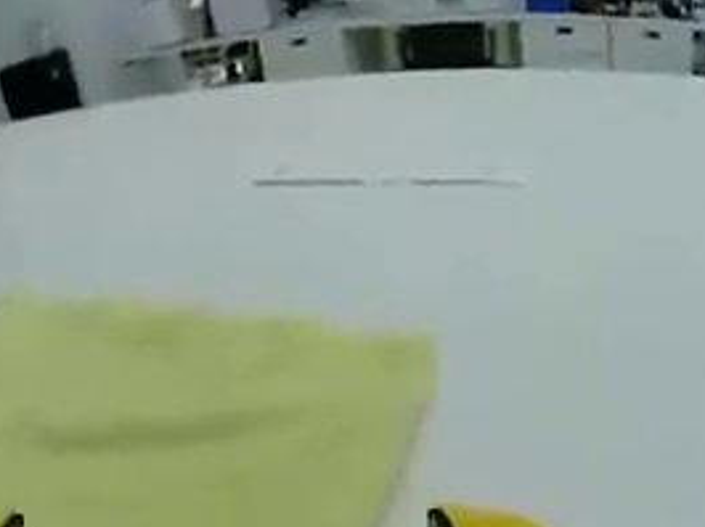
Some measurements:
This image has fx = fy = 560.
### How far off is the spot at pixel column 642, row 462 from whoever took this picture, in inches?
9.2 inches

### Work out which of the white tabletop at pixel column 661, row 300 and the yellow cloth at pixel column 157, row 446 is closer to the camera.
the yellow cloth

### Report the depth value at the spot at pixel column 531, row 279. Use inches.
15.2 inches

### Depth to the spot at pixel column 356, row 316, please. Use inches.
14.5 inches

